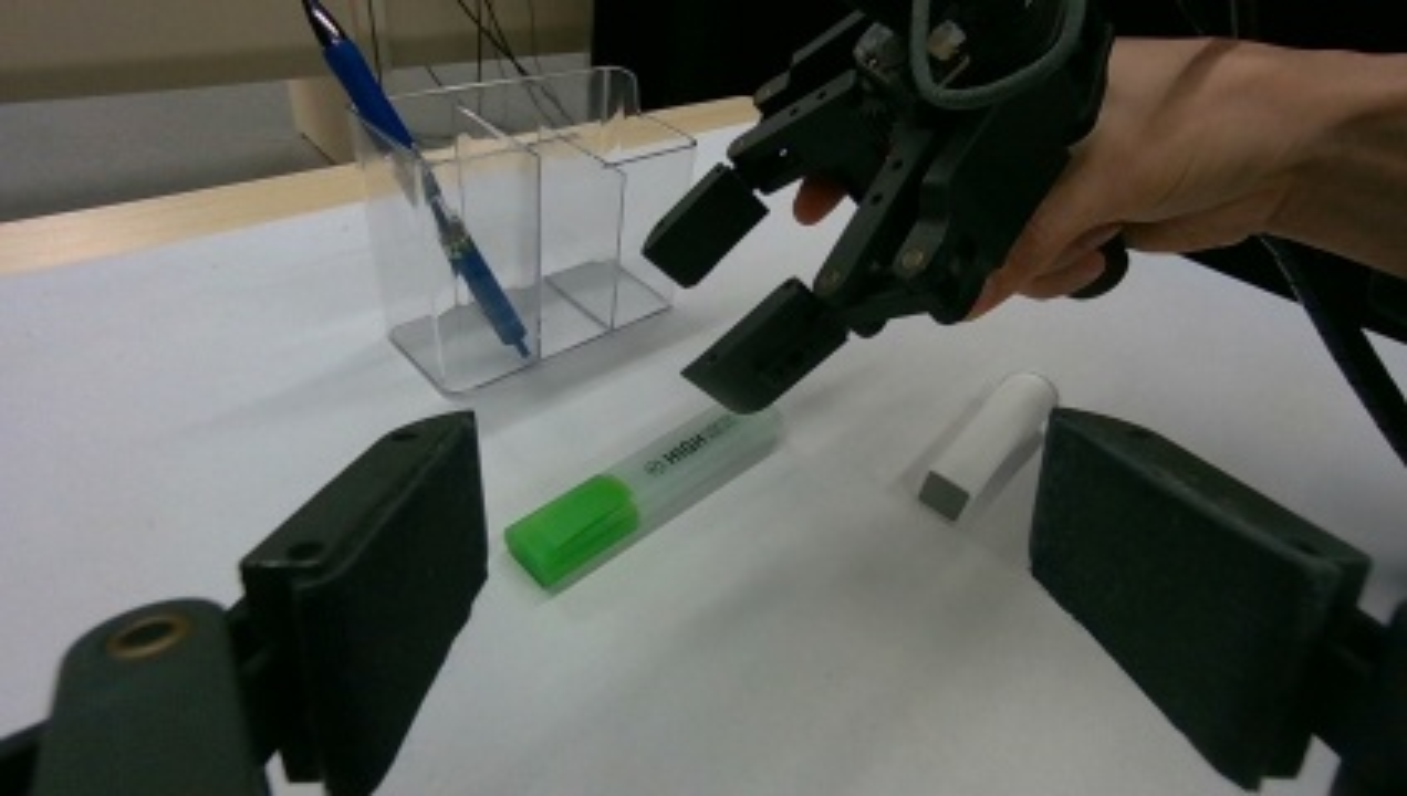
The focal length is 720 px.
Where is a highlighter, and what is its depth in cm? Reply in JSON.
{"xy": [592, 522], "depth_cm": 23.9}
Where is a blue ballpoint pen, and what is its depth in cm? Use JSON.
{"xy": [343, 58], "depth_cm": 24.6}
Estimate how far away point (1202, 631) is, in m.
0.071
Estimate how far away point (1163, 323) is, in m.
0.429
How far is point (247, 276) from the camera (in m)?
0.339
